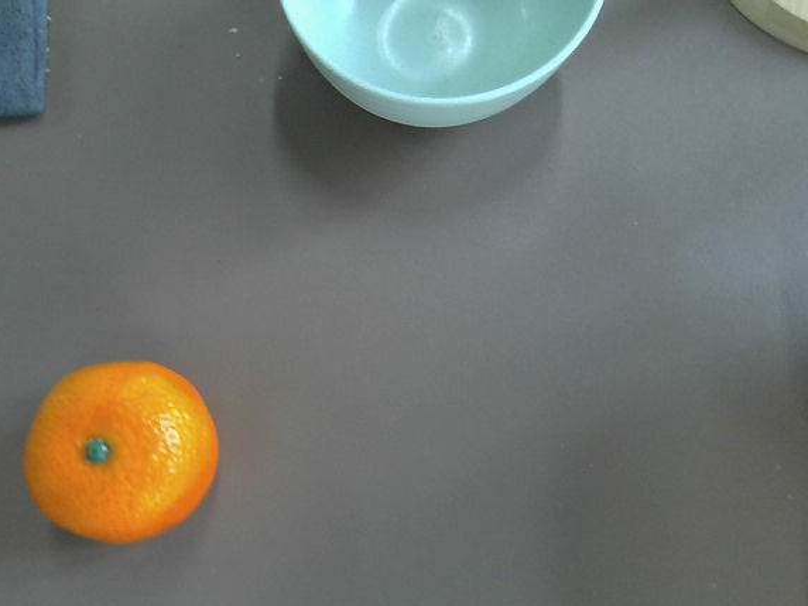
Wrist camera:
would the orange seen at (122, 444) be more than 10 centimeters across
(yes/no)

No

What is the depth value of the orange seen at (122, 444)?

Approx. 24 centimeters

